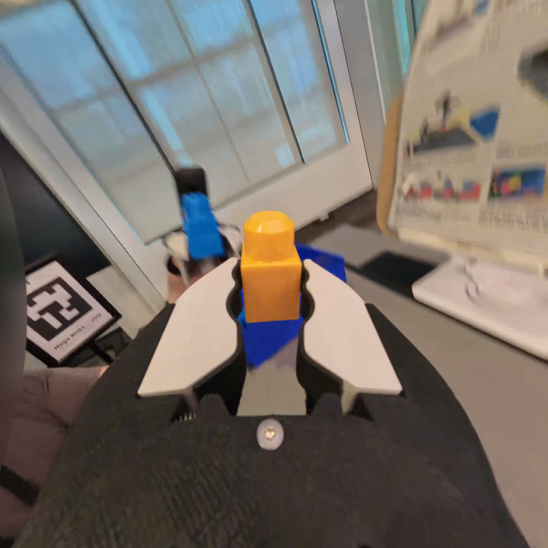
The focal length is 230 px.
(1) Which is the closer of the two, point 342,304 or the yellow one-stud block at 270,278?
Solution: Point 342,304.
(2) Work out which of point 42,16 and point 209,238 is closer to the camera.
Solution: Point 209,238.
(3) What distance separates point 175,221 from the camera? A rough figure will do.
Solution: Approx. 2.72 m.
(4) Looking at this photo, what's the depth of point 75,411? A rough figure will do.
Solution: Approx. 0.38 m.
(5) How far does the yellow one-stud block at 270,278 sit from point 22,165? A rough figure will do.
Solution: Approx. 1.53 m.
